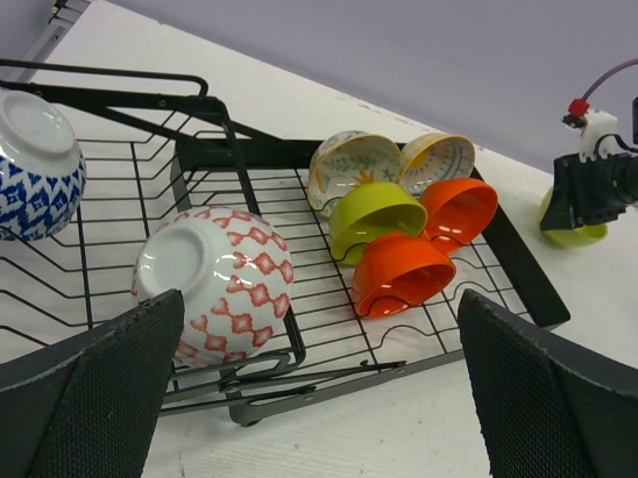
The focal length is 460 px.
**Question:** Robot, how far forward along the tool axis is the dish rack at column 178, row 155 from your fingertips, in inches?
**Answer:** 11.1

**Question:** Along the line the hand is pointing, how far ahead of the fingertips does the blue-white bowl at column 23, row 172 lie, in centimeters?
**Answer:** 13.7

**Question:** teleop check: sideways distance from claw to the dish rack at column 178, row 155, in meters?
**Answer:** left: 0.148

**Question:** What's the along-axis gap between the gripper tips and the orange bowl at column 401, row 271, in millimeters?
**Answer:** 181

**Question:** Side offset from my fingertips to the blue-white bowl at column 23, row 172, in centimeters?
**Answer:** left: 18.5

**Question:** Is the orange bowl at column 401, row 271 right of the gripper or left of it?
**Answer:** right

